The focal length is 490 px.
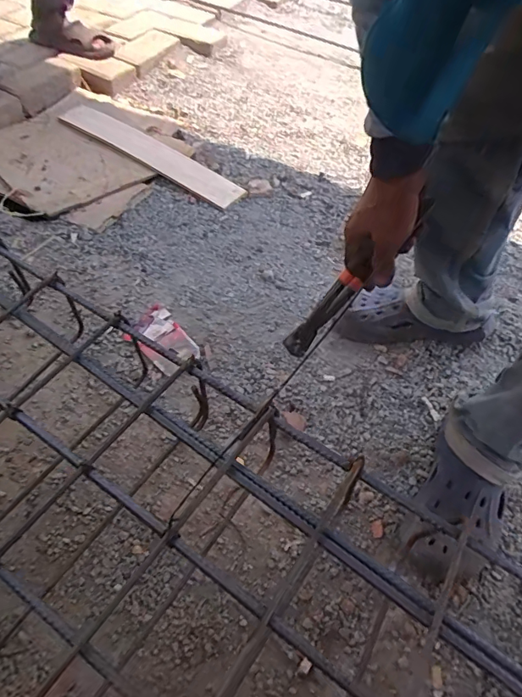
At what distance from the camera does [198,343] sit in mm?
829

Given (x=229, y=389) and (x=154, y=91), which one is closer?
(x=229, y=389)

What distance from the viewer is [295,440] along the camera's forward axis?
2.386 ft

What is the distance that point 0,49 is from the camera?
129.8 centimetres

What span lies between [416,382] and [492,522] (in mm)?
242

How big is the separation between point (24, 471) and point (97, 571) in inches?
7.09

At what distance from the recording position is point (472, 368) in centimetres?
82.3

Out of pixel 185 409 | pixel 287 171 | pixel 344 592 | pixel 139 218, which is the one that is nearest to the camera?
pixel 344 592

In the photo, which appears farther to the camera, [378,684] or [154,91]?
[154,91]

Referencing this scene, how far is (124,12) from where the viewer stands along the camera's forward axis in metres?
1.616

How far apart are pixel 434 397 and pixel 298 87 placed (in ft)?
3.507

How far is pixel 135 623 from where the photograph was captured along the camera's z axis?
0.573 meters

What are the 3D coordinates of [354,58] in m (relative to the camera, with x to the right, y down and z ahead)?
(0.294, -0.909, 1.548)

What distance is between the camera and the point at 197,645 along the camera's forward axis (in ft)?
1.850

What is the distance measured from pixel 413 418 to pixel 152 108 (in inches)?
42.51

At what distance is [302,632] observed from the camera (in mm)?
576

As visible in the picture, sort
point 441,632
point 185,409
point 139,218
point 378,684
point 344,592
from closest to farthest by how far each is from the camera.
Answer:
point 441,632 < point 378,684 < point 344,592 < point 185,409 < point 139,218

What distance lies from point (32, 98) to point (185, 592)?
125.4 centimetres

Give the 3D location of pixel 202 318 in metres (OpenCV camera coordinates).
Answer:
(-0.102, -0.053, 0.865)

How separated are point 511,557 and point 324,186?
0.826m

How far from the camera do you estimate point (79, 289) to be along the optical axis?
0.899m

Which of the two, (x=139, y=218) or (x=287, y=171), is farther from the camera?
(x=287, y=171)

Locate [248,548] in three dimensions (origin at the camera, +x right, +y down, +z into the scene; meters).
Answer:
(-0.016, 0.257, 0.634)
